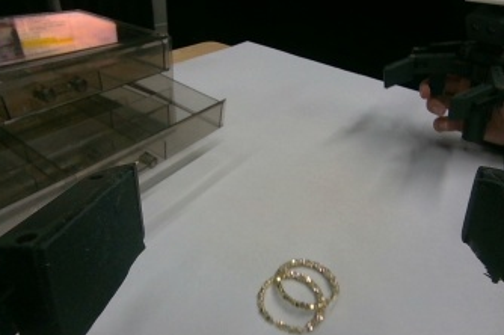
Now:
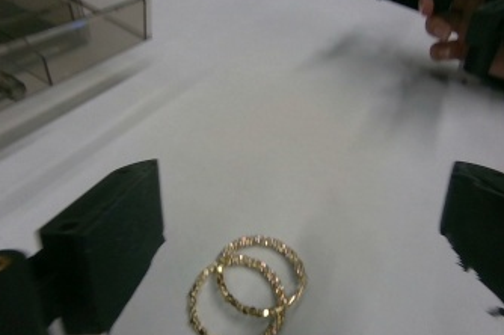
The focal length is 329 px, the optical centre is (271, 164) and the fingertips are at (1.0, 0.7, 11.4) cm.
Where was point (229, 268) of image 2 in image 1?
[284, 279]
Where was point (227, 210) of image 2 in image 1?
[280, 242]
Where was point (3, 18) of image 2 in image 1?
[132, 118]
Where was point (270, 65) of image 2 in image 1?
[305, 141]
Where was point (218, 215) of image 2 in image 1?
[274, 245]
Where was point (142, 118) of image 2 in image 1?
[216, 181]
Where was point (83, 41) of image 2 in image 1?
[185, 131]
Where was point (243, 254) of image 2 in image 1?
[293, 270]
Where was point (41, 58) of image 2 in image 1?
[164, 142]
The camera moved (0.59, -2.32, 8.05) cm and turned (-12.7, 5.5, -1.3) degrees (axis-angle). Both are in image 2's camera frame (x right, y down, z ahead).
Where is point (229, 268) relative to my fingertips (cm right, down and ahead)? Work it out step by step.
Same point in image 1: (284, 279)
Lens distortion: small
Without the rotation = (284, 279) rotated by (12.7, -5.5, 1.3) degrees = (251, 202)
Shift in y = 202 − 268 = -66 px
Pixels from centre = 202 − 164 = 38 px
Depth = (focal length × move down − pixels from centre × move ahead) ÷ shift = (329 × (-2.32) − 38 × 8.05) ÷ (-66) = (-763.28 − 305.9) ÷ (-66) = -1069.18 ÷ (-66) = 16.2 cm
Right of the camera = (x − centre x) × depth ÷ focal length = (229 − 271) × 16.2 ÷ 329 = -2.1 cm
Down from the camera = (y − centre y) × depth ÷ focal length = (268 − 164) × 16.2 ÷ 329 = 5.1 cm
Offset = (right, down, depth) − fingertips = (-2.1, 5.1, 16.2) − (1.0, 0.7, 11.4) = (-3.1, 4.4, 4.8) cm
Between the fingers? no
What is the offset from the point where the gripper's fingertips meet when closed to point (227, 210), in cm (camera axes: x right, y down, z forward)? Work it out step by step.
Same point in image 1: (280, 242)
Lens distortion: small
Without the rotation = (280, 242) rotated by (12.7, -5.5, 1.3) degrees = (248, 168)
Shift in y = 168 − 210 = -42 px
Pixels from centre = 168 − 164 = 4 px
Depth = (focal length × move down − pixels from centre × move ahead) ÷ shift = (329 × (-2.32) − 4 × 8.05) ÷ (-42) = (-763.28 − 32.2) ÷ (-42) = -795.48 ÷ (-42) = 18.9 cm
Right of the camera = (x − centre x) × depth ÷ focal length = (227 − 271) × 18.9 ÷ 329 = -2.5 cm
Down from the camera = (y − centre y) × depth ÷ focal length = (210 − 164) × 18.9 ÷ 329 = 2.6 cm
Offset = (right, down, depth) − fingertips = (-2.5, 2.6, 18.9) − (1.0, 0.7, 11.4) = (-3.5, 1.9, 7.5) cm
Between the fingers? no
